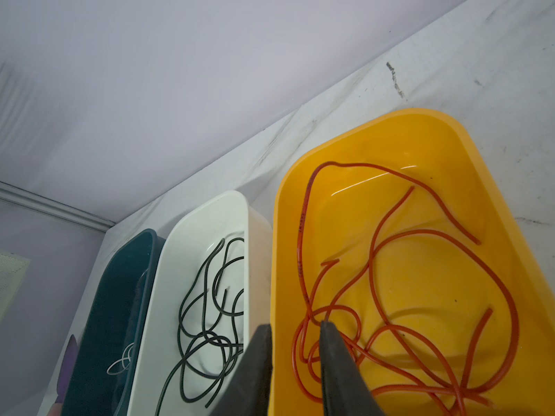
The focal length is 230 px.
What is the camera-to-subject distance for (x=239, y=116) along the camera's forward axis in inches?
17.21

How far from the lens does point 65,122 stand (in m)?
0.46

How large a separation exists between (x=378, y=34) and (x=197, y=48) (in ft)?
0.86

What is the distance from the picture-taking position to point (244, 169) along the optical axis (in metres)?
0.41

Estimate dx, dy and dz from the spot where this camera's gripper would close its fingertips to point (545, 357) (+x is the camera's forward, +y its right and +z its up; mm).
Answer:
(14, 128, -22)

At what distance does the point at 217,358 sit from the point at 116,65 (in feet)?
1.37

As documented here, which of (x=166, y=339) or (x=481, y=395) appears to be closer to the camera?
(x=481, y=395)

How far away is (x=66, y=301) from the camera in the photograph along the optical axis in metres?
0.66

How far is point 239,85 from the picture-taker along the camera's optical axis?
0.39 m

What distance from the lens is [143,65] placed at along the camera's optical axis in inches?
14.38

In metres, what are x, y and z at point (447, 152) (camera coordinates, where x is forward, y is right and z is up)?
(0.175, 0.135, 0.041)

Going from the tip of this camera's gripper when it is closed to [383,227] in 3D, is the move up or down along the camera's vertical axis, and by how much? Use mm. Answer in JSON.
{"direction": "up", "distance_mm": 30}

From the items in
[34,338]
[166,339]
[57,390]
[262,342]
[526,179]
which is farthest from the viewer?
[34,338]

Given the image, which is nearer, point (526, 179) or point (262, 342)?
point (262, 342)

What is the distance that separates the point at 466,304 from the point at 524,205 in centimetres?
8.4

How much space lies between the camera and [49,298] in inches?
24.88

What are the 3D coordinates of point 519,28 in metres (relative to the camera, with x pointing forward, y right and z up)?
(0.211, 0.241, 0.167)

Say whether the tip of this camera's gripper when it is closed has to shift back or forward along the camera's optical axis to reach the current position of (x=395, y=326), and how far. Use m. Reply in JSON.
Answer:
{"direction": "forward", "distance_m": 0.088}

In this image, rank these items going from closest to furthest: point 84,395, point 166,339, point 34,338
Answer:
1. point 166,339
2. point 84,395
3. point 34,338

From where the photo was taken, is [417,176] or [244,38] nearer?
[417,176]

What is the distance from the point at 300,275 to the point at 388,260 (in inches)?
3.19

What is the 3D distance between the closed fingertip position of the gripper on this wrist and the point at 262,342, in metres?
0.02

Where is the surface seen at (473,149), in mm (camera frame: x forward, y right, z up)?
(141, 126, 35)

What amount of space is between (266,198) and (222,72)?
20.0cm

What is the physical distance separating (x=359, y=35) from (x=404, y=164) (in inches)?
8.45

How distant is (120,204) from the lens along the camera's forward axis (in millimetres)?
685

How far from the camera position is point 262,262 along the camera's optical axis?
0.797 ft
